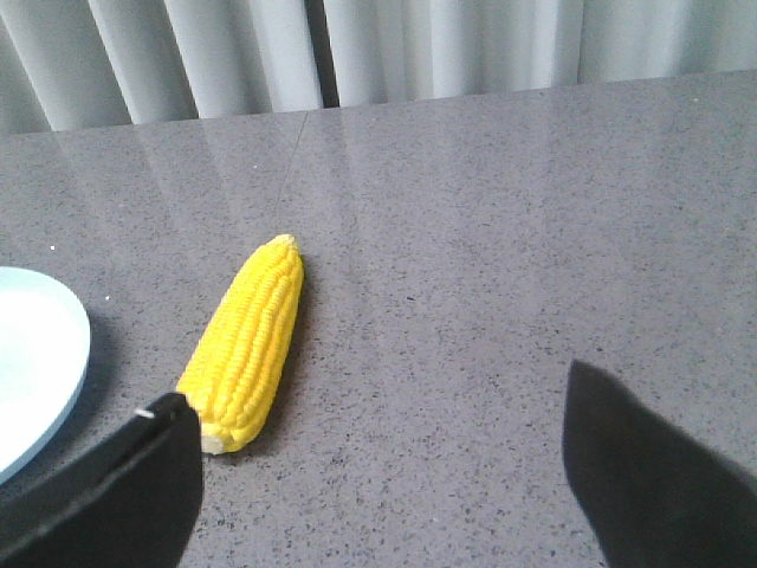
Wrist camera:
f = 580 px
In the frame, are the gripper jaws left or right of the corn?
Right
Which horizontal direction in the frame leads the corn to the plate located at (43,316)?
Left
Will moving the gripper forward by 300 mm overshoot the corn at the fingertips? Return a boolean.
True
